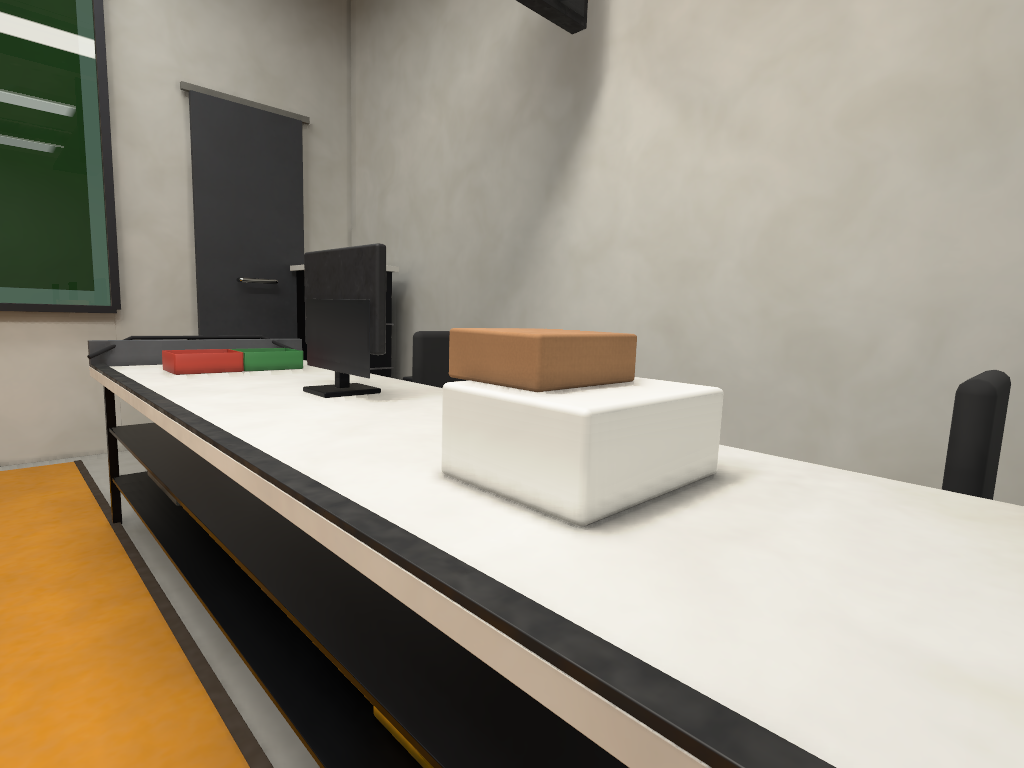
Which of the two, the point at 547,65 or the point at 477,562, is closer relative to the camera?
the point at 477,562

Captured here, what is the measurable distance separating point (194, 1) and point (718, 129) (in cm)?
380.5

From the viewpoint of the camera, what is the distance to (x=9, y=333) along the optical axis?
132.18 inches

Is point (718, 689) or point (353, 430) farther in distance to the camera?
point (353, 430)

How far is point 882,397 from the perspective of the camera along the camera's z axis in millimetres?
2057

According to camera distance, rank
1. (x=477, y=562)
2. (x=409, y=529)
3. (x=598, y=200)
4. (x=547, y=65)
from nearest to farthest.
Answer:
(x=477, y=562) → (x=409, y=529) → (x=598, y=200) → (x=547, y=65)

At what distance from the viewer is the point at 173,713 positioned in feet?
4.618

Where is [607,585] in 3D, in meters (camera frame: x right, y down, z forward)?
(0.112, 0.237, 0.635)

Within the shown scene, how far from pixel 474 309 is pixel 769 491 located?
2.895 m

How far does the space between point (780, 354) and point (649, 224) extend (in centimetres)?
91.1

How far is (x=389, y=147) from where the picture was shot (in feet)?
14.196

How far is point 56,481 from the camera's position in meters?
3.142

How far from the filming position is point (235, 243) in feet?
13.521

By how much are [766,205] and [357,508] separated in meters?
2.214

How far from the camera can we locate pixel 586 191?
2.978 metres

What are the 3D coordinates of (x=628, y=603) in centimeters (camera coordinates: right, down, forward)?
(12.9, 24.3, 59.7)

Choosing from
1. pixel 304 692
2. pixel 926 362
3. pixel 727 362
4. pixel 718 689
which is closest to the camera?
pixel 718 689

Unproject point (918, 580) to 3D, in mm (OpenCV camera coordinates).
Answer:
(509, 246, 676)

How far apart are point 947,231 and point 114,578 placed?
3.314m

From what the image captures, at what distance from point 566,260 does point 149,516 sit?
2346 millimetres

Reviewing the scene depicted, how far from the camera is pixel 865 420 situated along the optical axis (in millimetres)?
2102

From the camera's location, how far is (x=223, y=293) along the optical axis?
4.104 metres
